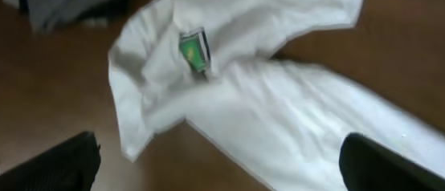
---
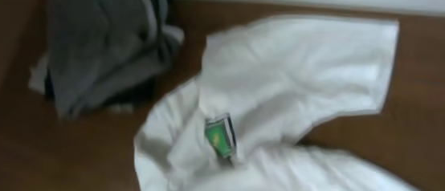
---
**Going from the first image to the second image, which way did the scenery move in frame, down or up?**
Down

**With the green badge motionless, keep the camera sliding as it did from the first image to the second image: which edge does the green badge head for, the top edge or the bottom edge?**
The bottom edge

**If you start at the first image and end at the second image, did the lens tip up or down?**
Up

